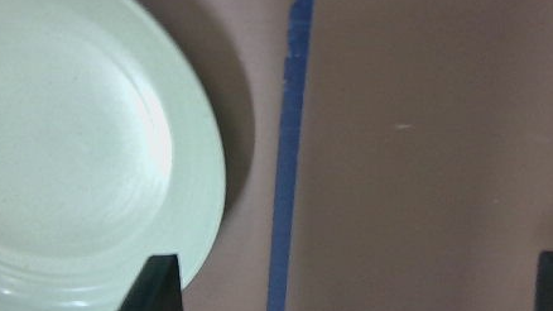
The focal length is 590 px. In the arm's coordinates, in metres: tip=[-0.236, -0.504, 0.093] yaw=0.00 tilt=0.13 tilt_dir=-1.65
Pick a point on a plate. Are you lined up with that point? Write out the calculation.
Plate: at (58, 116)
Going straight down, the gripper lands at: (348, 131)
Error right in the picture ~ -0.128 m
Error up in the picture ~ 0.007 m
Picture right, in the arm's axes = (cos(yaw), sin(yaw)) = (cos(0.00), sin(0.00)) = (1.000, 0.000)
Picture up, in the arm's axes = (-sin(yaw), cos(yaw)) = (0.000, 1.000)
Move = error right * picture right + error up * picture up = -0.128 * (1.000, 0.000) + 0.007 * (0.000, 1.000) = (-0.128, 0.007) m
Goal = tip + move = (-0.236, -0.504) + (-0.128, 0.007) = (-0.364, -0.497) m
Length of the move = sqrt((-0.128)**2 + 0.007**2) = 0.128 m
Lined up (within 0.02 m)? 0.128 >= 0.02, so no
